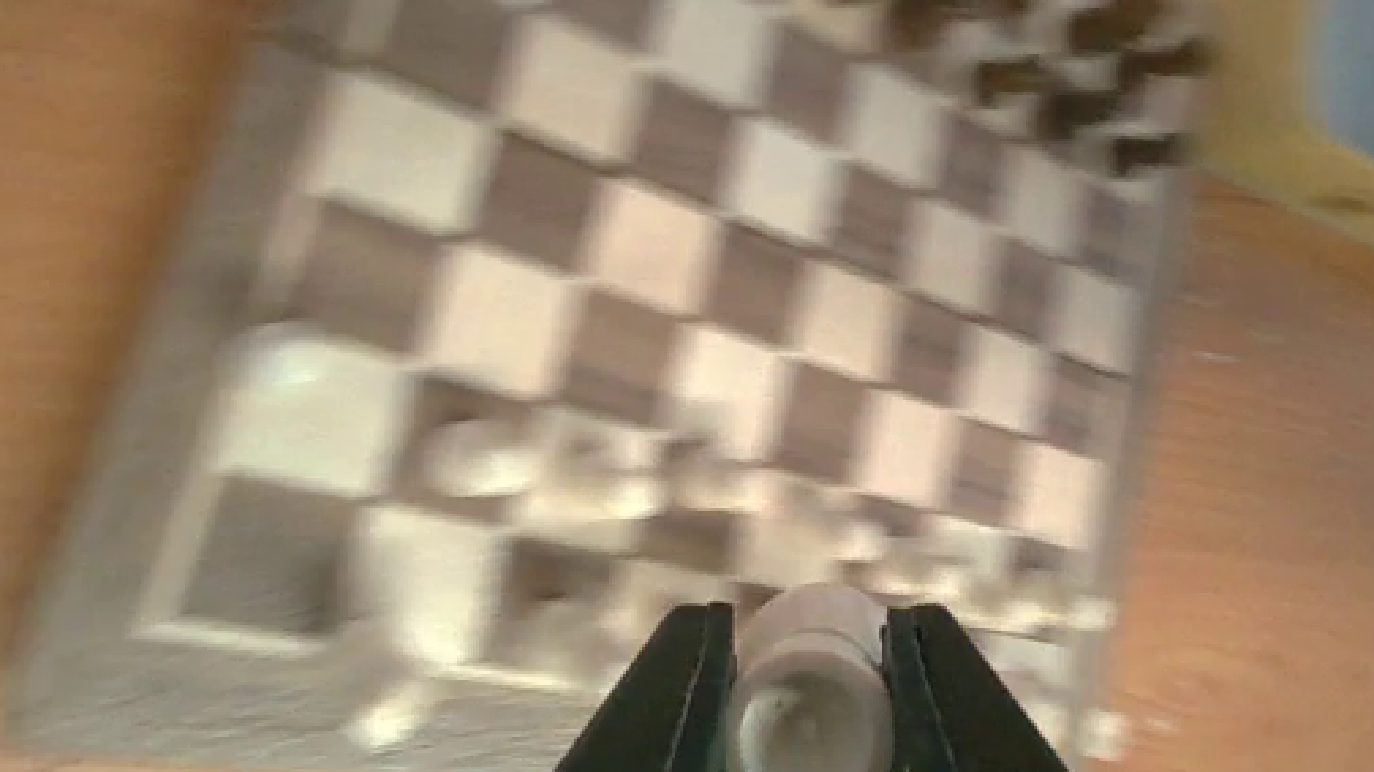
Query: Quick check: the dark square located at (270, 564) wider than 13 mm?
Result: Yes
Query: If I'm looking through this camera, how far away is the dark square located at (270, 564)?
Result: 215 mm.
